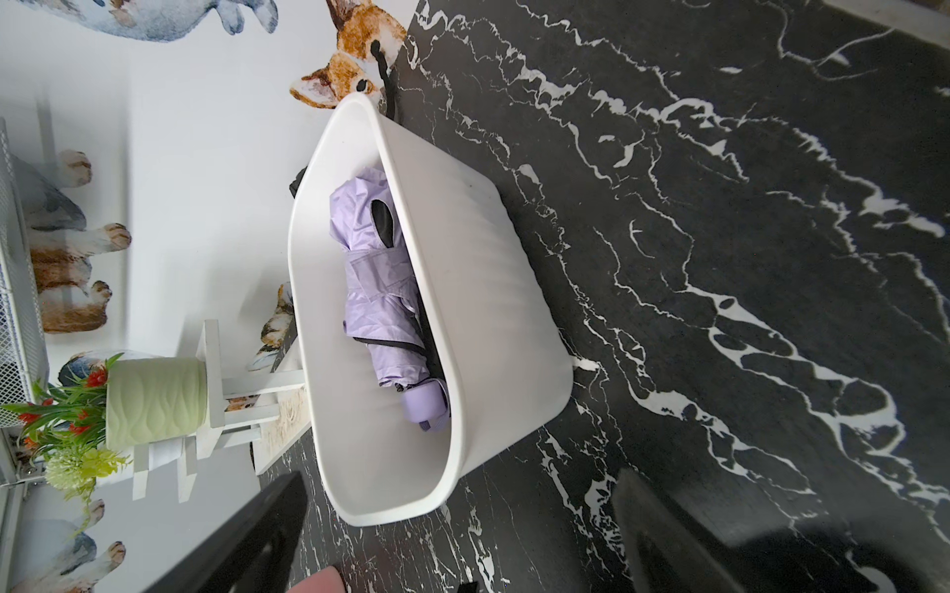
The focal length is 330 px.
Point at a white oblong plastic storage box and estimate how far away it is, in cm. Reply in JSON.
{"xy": [391, 468], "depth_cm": 24.8}
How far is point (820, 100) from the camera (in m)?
0.161
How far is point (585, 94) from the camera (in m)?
0.248
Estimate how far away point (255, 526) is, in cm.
7.1
